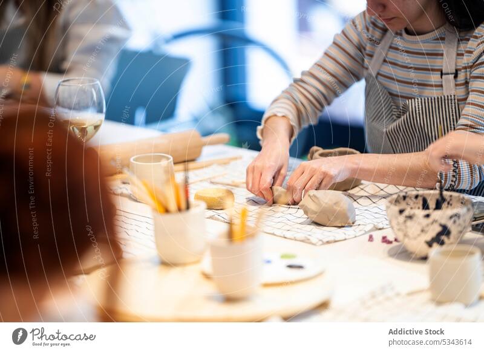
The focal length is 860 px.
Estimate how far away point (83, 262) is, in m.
1.402
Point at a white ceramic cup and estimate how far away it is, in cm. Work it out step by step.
Position in the image: (237, 267)
Edge pixels: (235, 242), (239, 299)
Size in the image = sqrt((239 - 235)^2 + (299 - 242)^2) = 57 px
Physical size: about 8.3 cm
Distance from the camera = focal length * physical size / size in the image = 860 * 8.3 / 57 = 125.2 cm
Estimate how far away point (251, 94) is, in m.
1.560
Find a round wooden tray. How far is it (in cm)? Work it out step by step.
Position in the image: (193, 294)
Edge pixels: (84, 287), (327, 300)
Size in the image = sqrt((327 - 84)^2 + (300 - 287)^2) = 243 px
Physical size: about 36.8 cm
Distance from the camera = focal length * physical size / size in the image = 860 * 36.8 / 243 = 130.2 cm
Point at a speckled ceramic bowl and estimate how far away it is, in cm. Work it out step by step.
Position in the image: (428, 219)
Edge pixels: (388, 220), (471, 218)
Size in the image = sqrt((471 - 388)^2 + (220 - 218)^2) = 83 px
Physical size: about 12.7 cm
Distance from the camera = focal length * physical size / size in the image = 860 * 12.7 / 83 = 131.6 cm
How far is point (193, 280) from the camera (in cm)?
130.1
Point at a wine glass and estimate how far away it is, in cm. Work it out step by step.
Position in the image: (80, 106)
Edge pixels: (74, 78), (88, 140)
Size in the image = sqrt((88 - 74)^2 + (140 - 78)^2) = 64 px
Physical size: about 11.3 cm
Distance from the camera = focal length * physical size / size in the image = 860 * 11.3 / 64 = 151.8 cm
